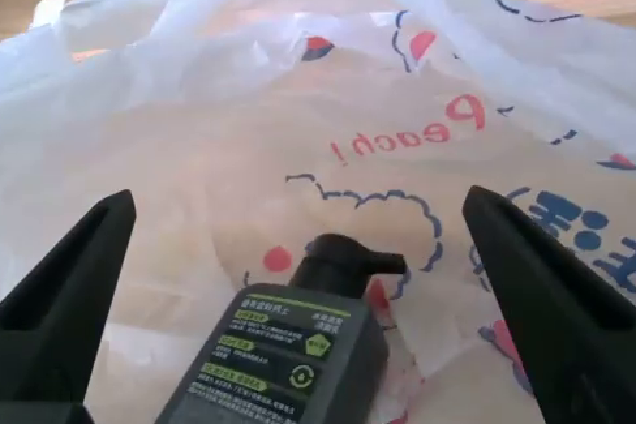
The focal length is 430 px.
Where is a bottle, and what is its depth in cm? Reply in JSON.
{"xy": [282, 377], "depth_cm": 13.9}
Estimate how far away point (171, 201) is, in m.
0.256
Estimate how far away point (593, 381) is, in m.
0.070
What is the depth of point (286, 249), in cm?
23.1
